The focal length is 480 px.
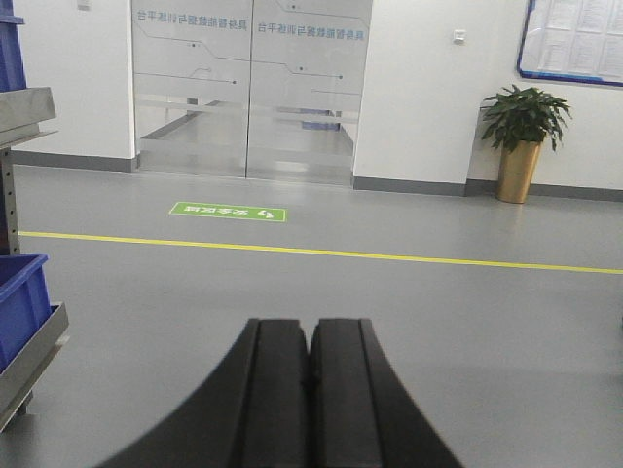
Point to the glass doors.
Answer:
[292, 106]

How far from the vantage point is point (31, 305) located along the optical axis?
1.048m

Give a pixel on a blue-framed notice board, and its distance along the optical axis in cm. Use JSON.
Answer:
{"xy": [573, 39], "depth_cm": 394.3}

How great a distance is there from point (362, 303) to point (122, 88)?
273.2cm

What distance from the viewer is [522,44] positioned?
394.5 cm

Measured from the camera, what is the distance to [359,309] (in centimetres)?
206.2

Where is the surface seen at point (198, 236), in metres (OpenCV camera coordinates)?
(-0.601, 0.129, 2.690)

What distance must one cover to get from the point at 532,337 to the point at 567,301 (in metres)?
0.465

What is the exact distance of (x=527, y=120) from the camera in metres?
3.725

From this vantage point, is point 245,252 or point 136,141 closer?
point 245,252

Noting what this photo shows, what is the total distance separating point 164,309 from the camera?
1.922m

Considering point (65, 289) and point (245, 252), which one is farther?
point (245, 252)

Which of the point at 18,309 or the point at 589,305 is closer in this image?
the point at 18,309

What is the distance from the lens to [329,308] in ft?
6.711

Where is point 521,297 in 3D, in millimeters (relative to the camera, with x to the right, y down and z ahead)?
(1039, 404, 2301)

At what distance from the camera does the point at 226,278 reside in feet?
7.279

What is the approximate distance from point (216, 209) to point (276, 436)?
314.1 centimetres

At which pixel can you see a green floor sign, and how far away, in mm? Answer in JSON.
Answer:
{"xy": [226, 213], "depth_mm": 3121}

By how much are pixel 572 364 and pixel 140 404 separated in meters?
1.545

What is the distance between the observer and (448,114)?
389.9cm
